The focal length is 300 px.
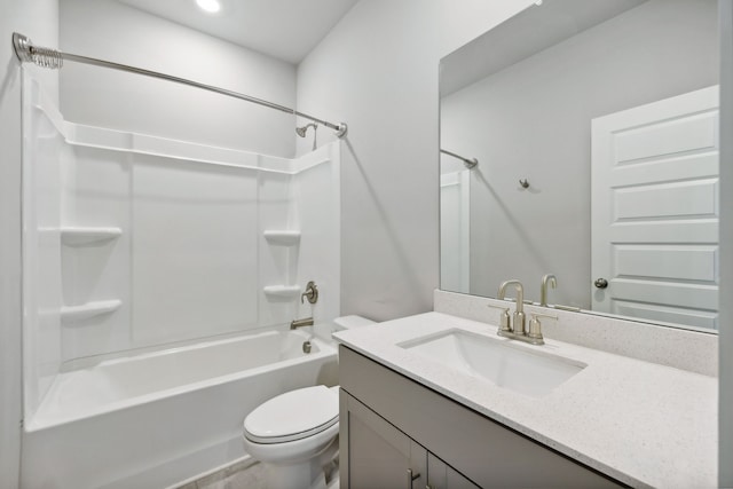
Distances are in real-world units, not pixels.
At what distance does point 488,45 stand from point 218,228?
209 centimetres

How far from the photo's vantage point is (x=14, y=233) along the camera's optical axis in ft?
3.79

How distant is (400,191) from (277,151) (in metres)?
1.50

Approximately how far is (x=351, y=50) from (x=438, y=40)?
80 cm

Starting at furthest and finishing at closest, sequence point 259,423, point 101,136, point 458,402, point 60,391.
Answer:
point 101,136 > point 60,391 > point 259,423 > point 458,402

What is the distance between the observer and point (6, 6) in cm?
112

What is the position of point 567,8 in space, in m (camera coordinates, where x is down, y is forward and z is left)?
(-0.81, 1.02, -0.69)

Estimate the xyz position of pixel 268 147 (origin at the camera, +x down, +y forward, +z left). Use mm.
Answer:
(-850, 2592, 855)

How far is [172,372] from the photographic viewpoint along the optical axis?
2.02m

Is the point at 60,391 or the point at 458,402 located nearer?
the point at 458,402

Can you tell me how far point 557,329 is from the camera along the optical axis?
1013mm

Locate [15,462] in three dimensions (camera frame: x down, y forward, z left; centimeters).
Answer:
(85, 115, 136)

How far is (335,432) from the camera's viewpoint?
133cm

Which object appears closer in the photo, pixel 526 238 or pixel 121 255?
pixel 526 238

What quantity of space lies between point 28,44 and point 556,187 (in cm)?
214

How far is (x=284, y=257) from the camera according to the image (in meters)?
2.59

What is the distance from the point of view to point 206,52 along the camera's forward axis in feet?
7.51

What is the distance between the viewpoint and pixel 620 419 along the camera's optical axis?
557 millimetres

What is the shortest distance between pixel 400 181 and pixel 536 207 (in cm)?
72

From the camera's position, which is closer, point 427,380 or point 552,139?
point 427,380

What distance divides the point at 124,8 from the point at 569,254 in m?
2.99

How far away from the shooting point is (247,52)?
246 centimetres

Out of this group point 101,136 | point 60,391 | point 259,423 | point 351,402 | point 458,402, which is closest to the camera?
point 458,402
